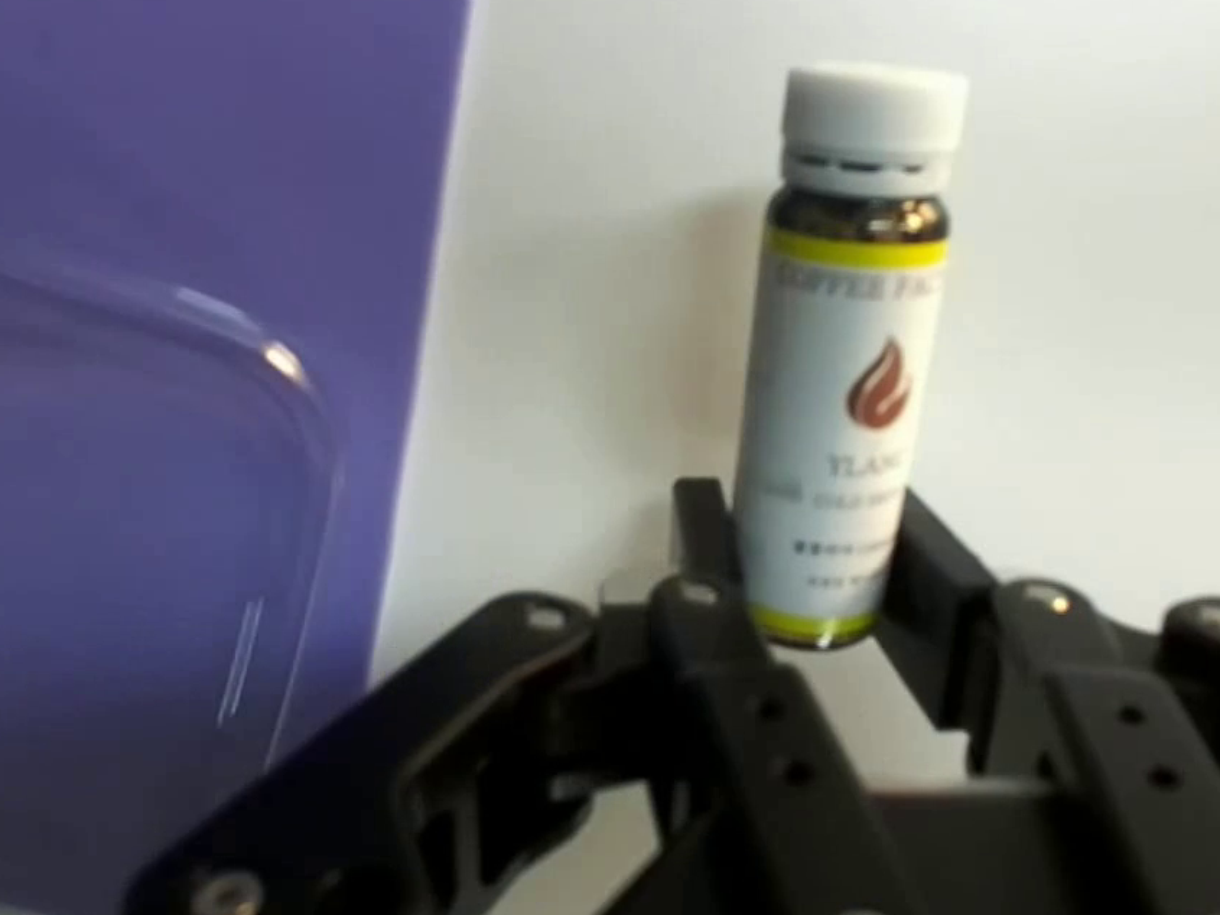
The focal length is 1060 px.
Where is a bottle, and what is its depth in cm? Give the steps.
Location: (858, 224)
Opposite edges: (800, 646), (879, 65)
Apparent size = sqrt((879 - 800)^2 + (646 - 65)^2) = 586 px
Actual size ≈ 7.9 cm
Depth = focal length * actual size / apparent size = 1060 * 7.9 / 586 = 14.3 cm
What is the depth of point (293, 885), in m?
0.082
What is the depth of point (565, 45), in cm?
17.2
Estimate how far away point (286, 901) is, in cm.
8.0
